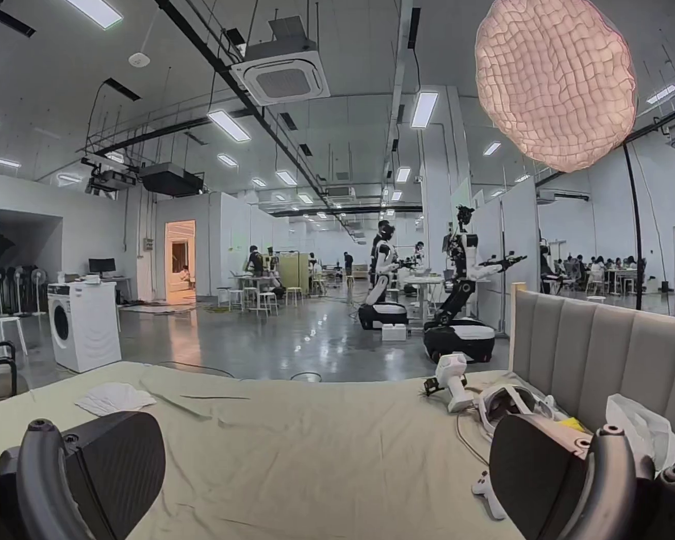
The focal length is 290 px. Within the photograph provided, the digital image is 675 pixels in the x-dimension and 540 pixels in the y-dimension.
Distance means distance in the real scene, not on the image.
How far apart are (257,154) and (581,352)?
27.863 ft

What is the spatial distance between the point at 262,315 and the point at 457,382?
5.15 m

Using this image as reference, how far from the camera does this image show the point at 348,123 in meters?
7.66

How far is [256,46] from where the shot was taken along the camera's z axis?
108.85 inches

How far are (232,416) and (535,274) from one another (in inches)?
109.67

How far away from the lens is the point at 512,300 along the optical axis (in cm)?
112.8

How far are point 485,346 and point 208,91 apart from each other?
7265mm

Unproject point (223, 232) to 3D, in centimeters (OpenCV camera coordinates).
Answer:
(-292.5, -97.3, 712.4)

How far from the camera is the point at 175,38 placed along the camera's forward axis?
12.274ft

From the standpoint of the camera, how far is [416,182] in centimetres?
761.8

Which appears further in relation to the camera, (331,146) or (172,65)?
(331,146)

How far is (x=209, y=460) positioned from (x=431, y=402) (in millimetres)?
735

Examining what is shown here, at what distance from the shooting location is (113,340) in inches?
92.99

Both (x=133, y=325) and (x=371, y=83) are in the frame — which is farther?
(x=371, y=83)

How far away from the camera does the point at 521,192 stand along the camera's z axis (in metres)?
2.63

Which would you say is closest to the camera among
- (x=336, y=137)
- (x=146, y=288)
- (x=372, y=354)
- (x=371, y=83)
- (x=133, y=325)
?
(x=372, y=354)

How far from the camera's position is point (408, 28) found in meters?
3.14

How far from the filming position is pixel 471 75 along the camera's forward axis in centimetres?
519.0

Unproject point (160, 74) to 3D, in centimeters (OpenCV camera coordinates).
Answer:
(-381.5, -427.0, 466.6)

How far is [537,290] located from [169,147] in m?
8.69

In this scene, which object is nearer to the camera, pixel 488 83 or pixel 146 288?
pixel 488 83

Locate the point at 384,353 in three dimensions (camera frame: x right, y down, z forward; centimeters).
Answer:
(52.2, 91.8, 313.6)

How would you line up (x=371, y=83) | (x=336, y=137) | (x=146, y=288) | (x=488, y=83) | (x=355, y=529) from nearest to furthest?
(x=355, y=529) → (x=488, y=83) → (x=371, y=83) → (x=146, y=288) → (x=336, y=137)
